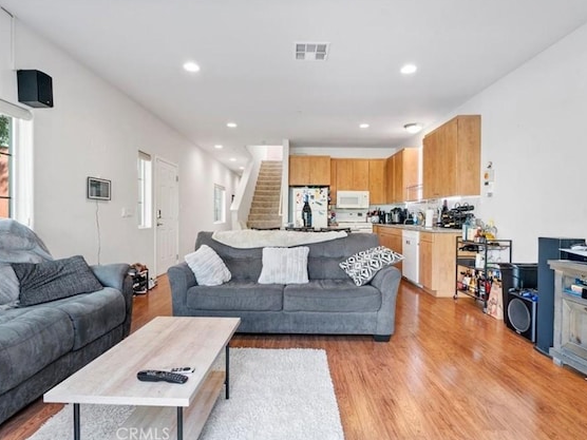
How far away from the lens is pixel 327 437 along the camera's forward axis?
1598 millimetres

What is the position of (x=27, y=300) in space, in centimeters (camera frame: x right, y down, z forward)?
(-179, 54, 223)

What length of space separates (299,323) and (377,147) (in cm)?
561

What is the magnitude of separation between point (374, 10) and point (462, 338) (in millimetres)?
2865

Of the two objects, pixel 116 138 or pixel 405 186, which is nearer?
pixel 116 138

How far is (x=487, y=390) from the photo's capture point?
2.06 meters

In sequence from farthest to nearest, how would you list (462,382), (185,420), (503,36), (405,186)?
(405,186) → (503,36) → (462,382) → (185,420)

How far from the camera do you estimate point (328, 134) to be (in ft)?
20.9

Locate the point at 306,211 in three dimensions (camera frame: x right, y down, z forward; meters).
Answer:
(0.28, -0.18, 6.91)

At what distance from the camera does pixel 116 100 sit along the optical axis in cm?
426

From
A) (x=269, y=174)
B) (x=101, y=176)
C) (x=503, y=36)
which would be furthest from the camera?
(x=269, y=174)

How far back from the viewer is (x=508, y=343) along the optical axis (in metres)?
2.81

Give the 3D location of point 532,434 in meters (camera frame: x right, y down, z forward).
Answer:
(1.22, 1.09, 1.66)

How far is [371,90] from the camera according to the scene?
13.5 ft

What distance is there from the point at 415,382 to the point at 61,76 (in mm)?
4164

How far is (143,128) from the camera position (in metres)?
5.01

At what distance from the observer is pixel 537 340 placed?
2658 mm

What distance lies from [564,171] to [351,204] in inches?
173

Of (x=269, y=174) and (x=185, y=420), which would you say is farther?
(x=269, y=174)

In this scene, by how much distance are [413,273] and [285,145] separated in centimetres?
368

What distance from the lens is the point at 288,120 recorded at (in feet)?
18.1

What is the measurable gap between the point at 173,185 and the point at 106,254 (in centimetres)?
255

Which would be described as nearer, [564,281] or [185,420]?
[185,420]
